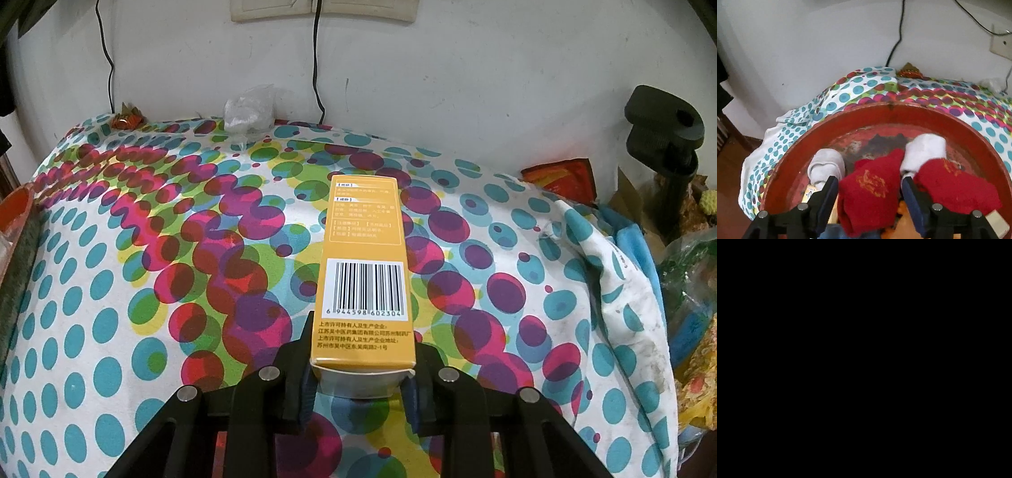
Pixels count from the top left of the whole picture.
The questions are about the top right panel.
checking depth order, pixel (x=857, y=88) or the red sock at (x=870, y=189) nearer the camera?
the red sock at (x=870, y=189)
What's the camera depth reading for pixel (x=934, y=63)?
0.332 m
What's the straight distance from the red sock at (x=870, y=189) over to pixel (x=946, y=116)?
0.154 m
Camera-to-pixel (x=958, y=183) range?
0.086 m
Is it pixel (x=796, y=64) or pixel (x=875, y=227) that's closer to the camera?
pixel (x=875, y=227)
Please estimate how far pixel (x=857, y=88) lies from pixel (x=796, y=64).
0.306 m
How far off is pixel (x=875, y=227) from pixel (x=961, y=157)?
0.160 m
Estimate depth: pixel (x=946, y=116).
0.187 m
